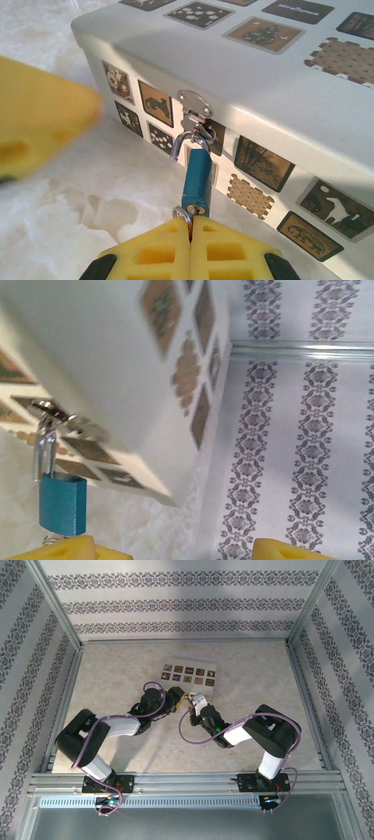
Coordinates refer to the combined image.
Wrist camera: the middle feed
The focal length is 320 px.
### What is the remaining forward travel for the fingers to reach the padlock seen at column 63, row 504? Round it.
approximately 4cm

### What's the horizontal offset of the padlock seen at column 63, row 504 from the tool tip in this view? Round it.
left by 5cm

